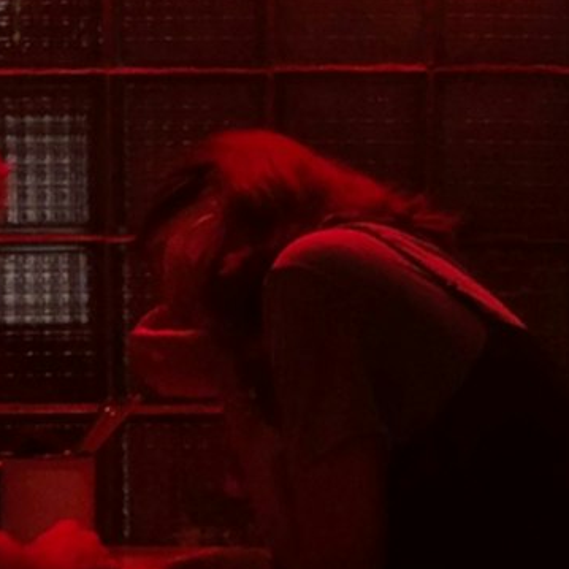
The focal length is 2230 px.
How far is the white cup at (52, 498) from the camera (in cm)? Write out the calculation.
Edge pixels: (0, 498), (94, 498)
True span ≈ 13.2 cm
Apparent span = 94 - 0 = 94 px
Distance from the camera = focal length * true span / apparent span = 2230 * 13.2 / 94 = 313.1 cm
